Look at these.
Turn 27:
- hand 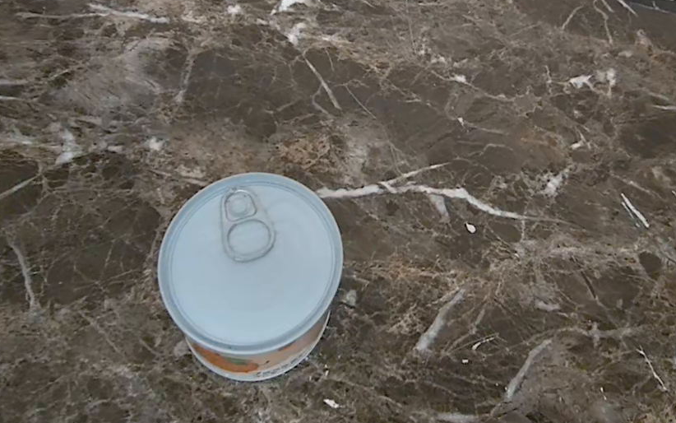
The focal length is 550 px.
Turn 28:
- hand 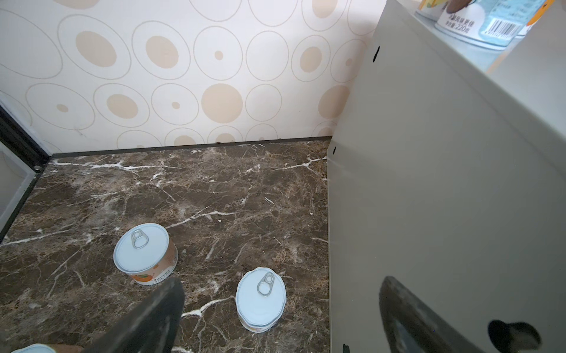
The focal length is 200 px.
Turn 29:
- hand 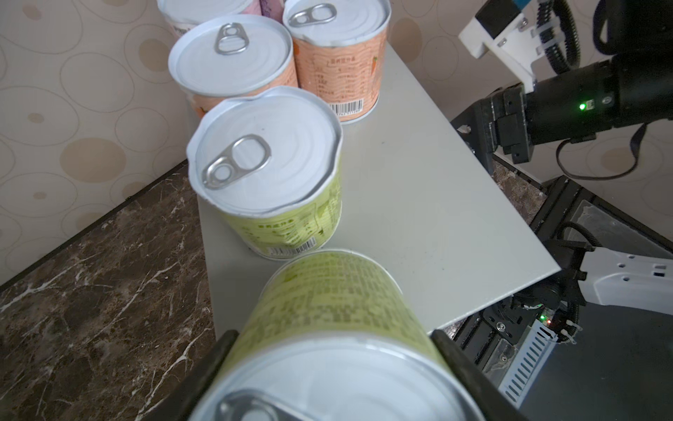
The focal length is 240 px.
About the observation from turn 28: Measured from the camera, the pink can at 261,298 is 290mm away.
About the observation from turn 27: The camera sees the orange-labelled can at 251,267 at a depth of 250mm.
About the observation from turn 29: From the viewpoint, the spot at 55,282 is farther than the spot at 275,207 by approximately 397mm.
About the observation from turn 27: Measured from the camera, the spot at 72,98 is 343mm away.
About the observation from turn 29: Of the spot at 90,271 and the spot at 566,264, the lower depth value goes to the spot at 566,264.
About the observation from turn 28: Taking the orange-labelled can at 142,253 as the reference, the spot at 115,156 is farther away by 181mm.
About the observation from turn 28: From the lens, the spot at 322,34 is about 465mm away.
